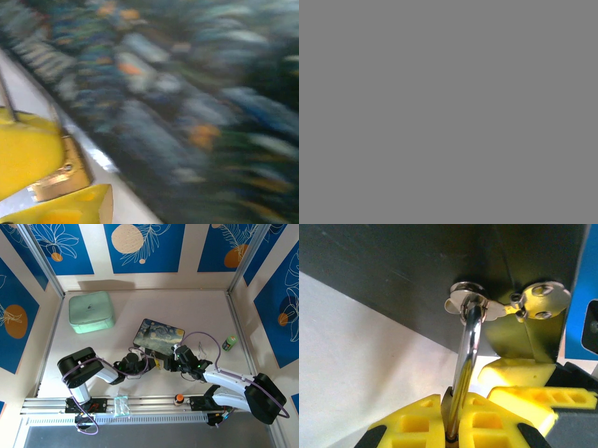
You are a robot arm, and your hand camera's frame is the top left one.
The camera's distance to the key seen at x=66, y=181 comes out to 0.11 m.
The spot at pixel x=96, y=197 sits 0.08 m from the camera.
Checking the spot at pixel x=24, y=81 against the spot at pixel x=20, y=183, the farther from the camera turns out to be the spot at pixel x=24, y=81.
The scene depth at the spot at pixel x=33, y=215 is 0.07 m.
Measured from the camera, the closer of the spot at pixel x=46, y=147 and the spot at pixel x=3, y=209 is the spot at pixel x=46, y=147.
